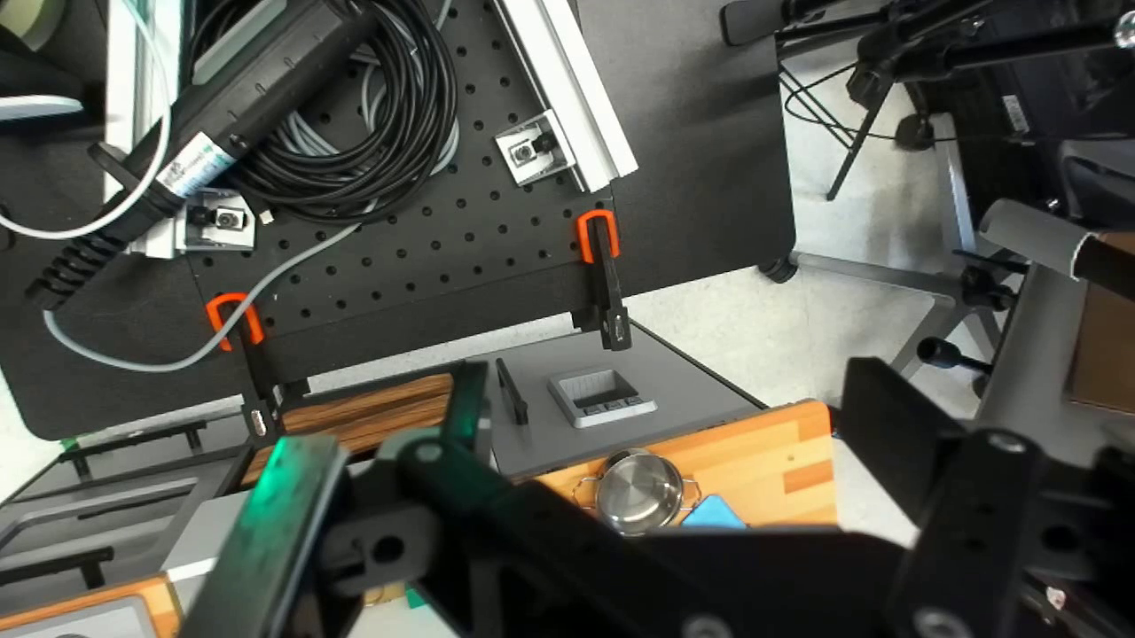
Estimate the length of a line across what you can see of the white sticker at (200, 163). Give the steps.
Real span ≈ 4.2 cm
Edges: (172, 193), (217, 146)
Apparent span = √((217 − 172)² + (193 − 146)²) = 65 px
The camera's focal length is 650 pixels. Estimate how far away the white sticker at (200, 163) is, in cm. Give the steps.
Distance = focal length × real span / apparent span = 650 × 4.2 / 65 = 42.0 cm
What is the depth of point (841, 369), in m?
1.548
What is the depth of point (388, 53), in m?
0.467
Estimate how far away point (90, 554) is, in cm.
77.1
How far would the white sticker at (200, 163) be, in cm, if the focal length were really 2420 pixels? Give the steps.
Distance = focal length × real span / apparent span = 2420 × 4.2 / 65 = 156.4 cm
